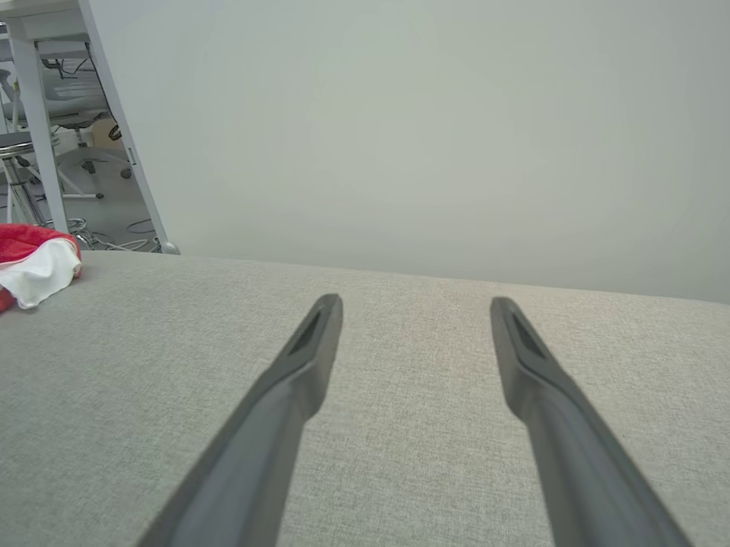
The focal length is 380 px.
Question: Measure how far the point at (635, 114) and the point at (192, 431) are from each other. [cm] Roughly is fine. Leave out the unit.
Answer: 61

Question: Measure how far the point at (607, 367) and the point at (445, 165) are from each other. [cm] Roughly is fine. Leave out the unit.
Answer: 40

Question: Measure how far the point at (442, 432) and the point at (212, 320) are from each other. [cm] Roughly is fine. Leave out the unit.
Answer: 25

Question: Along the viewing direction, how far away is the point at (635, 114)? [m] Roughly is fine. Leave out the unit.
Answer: 0.46

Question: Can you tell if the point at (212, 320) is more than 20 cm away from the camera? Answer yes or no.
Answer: Yes.

